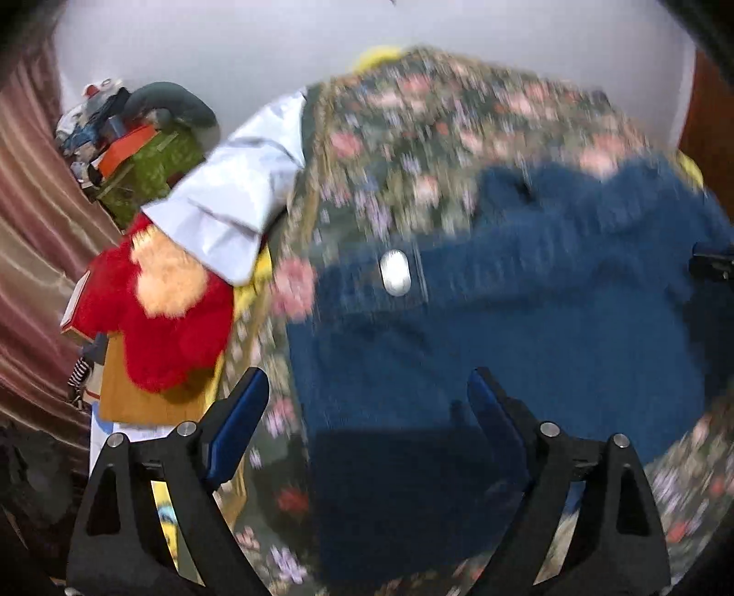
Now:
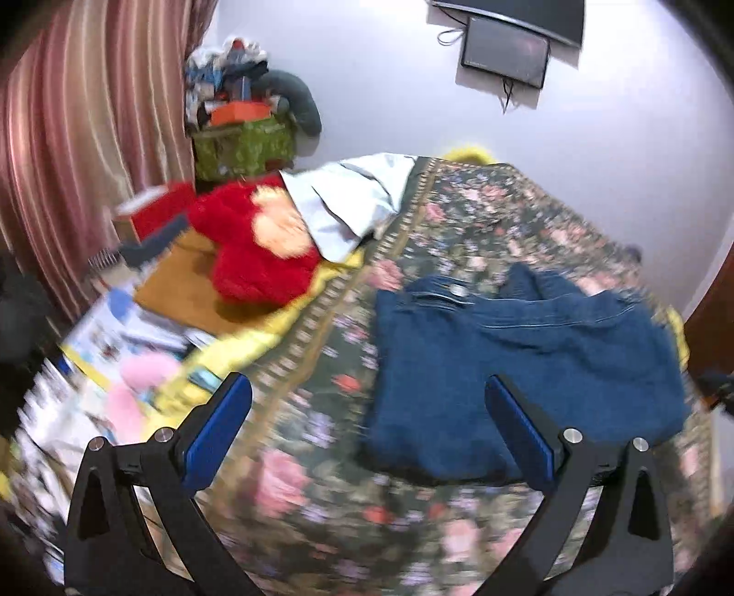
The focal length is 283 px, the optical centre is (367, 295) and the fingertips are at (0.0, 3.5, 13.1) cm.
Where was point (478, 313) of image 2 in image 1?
[448, 284]
